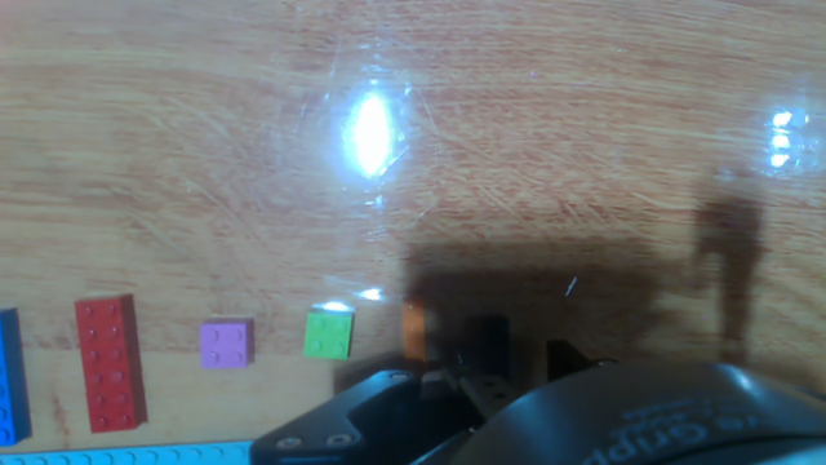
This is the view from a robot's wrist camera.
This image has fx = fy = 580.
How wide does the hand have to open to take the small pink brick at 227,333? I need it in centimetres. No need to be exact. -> 2 cm.
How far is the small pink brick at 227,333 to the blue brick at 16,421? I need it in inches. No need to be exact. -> 3 in.
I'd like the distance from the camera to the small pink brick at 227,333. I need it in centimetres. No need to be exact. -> 21 cm.
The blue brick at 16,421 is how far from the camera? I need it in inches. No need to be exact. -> 8 in.
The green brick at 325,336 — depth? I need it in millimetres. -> 214 mm.
